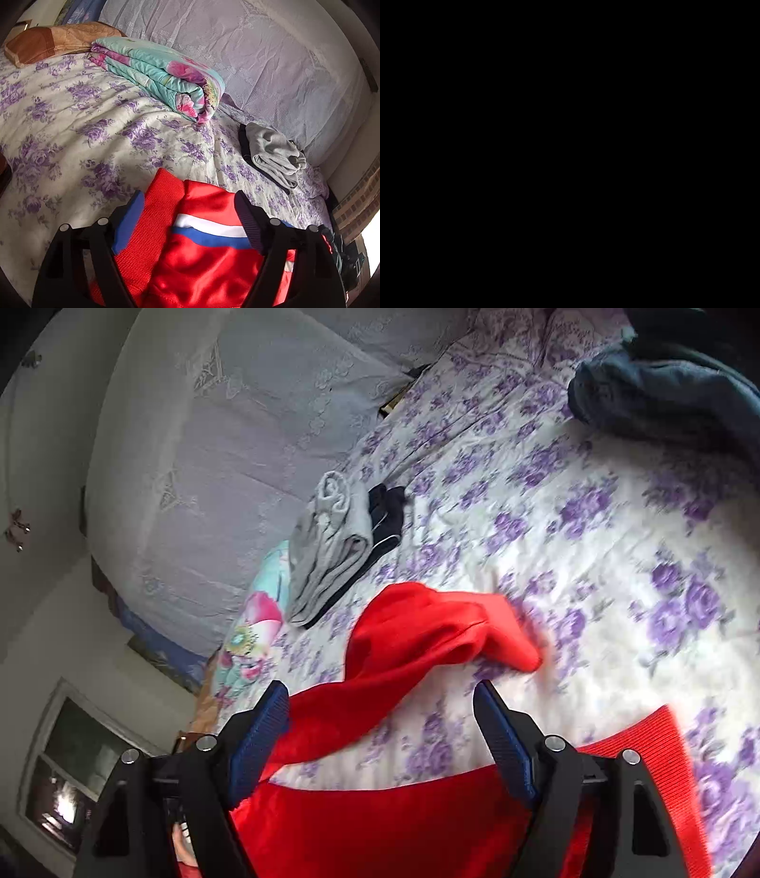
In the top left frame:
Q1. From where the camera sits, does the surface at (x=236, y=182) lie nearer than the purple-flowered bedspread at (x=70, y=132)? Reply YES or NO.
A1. NO.

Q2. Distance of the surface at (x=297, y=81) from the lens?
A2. 52.8 centimetres.

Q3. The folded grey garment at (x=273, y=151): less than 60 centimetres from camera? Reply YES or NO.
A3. YES.

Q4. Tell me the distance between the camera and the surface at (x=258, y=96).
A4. 64.4 centimetres.

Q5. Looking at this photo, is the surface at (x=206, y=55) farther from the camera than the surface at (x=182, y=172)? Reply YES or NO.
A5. YES.

